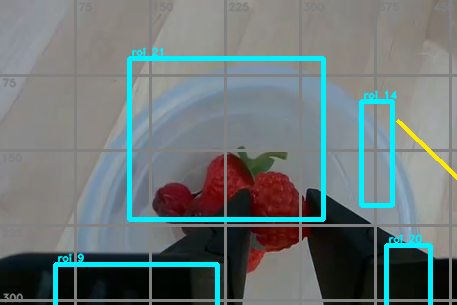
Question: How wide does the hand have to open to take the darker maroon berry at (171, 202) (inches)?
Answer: 0.7 inches

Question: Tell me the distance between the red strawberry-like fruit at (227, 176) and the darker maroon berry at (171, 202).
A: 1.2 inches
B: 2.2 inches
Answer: A

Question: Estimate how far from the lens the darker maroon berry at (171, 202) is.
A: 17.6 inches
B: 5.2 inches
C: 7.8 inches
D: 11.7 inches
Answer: B

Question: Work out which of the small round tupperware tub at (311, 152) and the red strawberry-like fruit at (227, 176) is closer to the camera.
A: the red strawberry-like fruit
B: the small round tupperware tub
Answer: A

